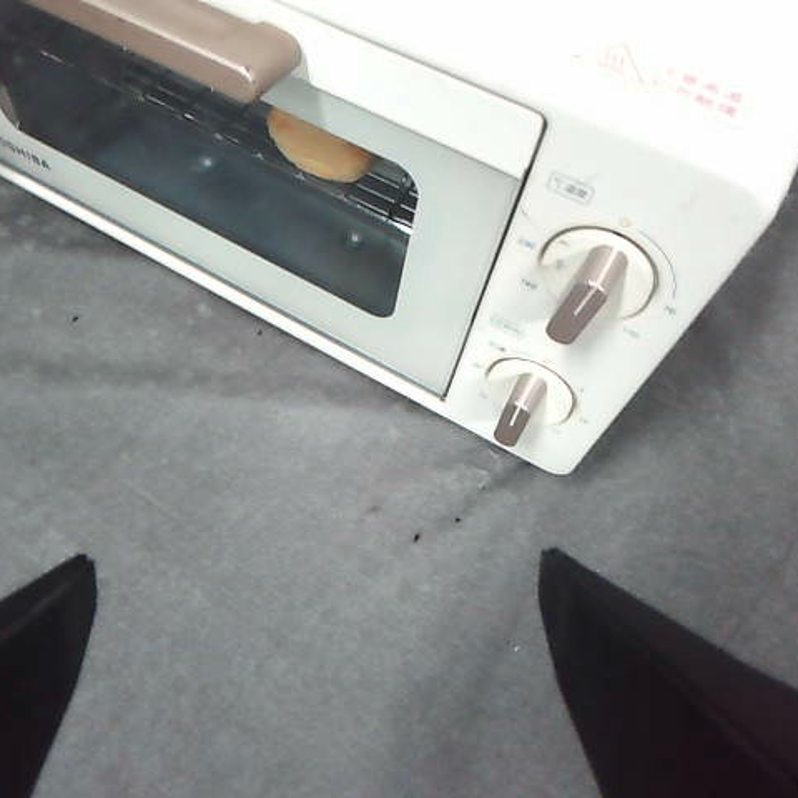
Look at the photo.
on the wrist cam picture how far up or down is the bread from where the fingers aim
Give it in mm. Format: JSON Positive means down.
Answer:
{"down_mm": -56}
Is the knobs less than 80 millimetres from where the fingers end? Format: JSON
Answer:
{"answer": false}
Please estimate how far the bread lies ahead of the gripper tips along its pointing axis. Give it in mm. Format: JSON
Answer:
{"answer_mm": 216}
